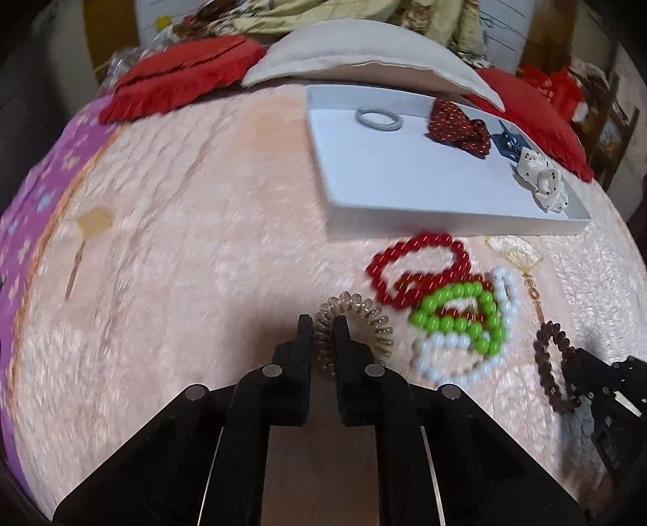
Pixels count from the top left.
From the camera, how far is point x=481, y=348, in cm? Roughly is fine. approximately 11 cm
Point x=481, y=348 from point x=443, y=376, distance, in cm? Roughly is fine. approximately 3 cm
Pick the farther one: point x=443, y=376 or point x=495, y=104. point x=495, y=104
Which is at a greater distance from the camera, point x=332, y=367 or point x=342, y=161? point x=342, y=161
